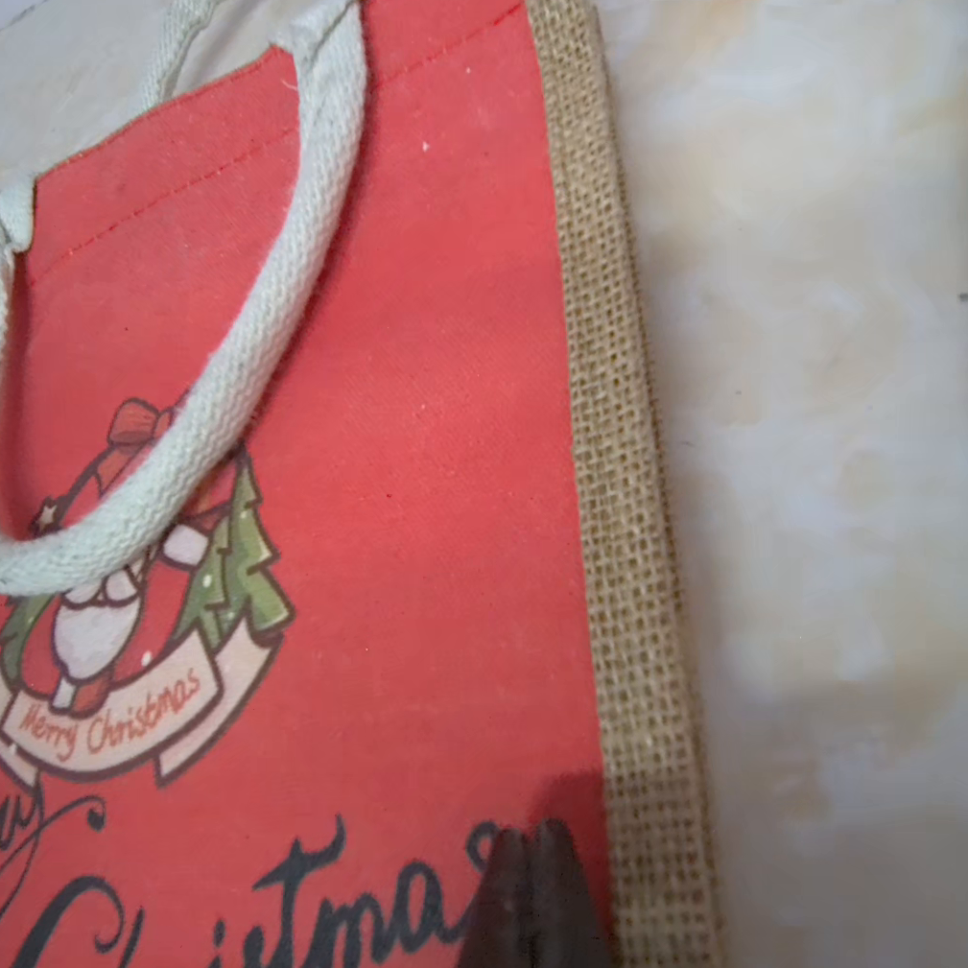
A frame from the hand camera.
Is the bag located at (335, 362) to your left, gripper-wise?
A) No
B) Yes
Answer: B) Yes
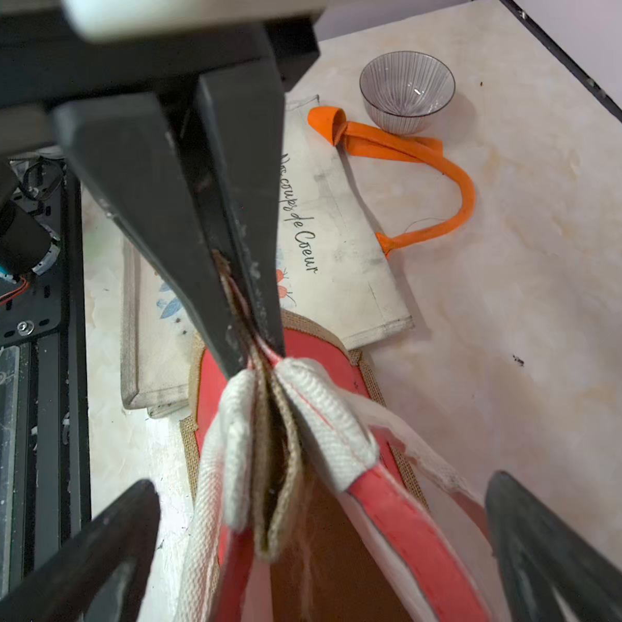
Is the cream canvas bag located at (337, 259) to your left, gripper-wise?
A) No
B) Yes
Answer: A) No
